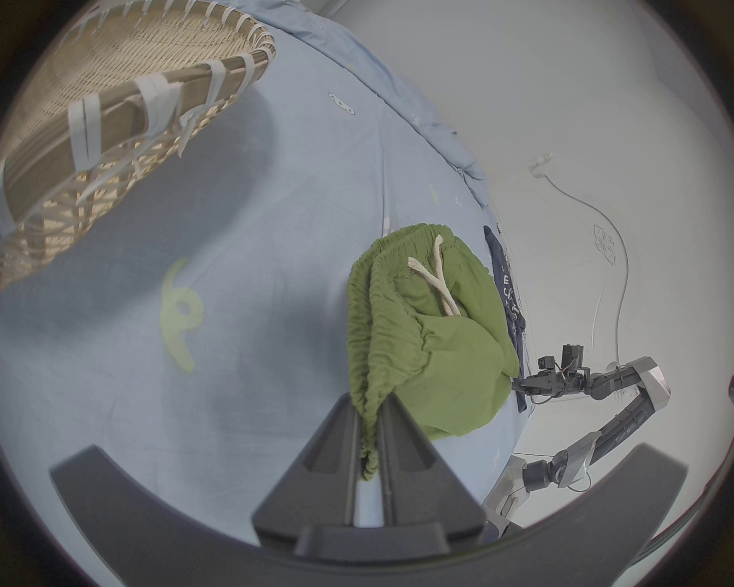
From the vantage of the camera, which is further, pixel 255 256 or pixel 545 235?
pixel 545 235

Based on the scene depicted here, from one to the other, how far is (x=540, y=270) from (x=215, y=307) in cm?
122.2

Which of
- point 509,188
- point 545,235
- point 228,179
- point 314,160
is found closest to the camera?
point 228,179

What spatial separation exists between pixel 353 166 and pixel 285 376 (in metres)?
0.21

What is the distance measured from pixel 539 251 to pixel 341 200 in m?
1.16

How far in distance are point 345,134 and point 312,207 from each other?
147mm

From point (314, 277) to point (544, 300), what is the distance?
1.12m

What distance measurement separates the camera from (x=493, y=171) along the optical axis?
119.4 centimetres

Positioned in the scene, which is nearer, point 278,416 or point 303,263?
point 278,416

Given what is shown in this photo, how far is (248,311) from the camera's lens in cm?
9.6

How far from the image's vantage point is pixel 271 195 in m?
0.12

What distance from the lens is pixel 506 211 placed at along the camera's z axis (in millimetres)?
1029

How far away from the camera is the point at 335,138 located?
7.49 inches

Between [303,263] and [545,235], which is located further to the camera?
[545,235]

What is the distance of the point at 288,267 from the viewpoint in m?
0.12

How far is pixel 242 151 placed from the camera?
11.0 centimetres

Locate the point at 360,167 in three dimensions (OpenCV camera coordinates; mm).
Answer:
(-8, -146, 206)

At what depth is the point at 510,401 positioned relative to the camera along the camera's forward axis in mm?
407

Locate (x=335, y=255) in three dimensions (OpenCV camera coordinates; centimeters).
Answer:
(-2.4, -2.9, 14.7)

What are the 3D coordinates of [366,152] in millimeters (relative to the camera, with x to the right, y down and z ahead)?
(-2, -186, 226)

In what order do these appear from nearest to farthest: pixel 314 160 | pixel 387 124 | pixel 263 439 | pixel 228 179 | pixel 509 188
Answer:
pixel 263 439 → pixel 228 179 → pixel 314 160 → pixel 387 124 → pixel 509 188

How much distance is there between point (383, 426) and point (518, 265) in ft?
3.94

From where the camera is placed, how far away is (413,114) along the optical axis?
0.45 metres
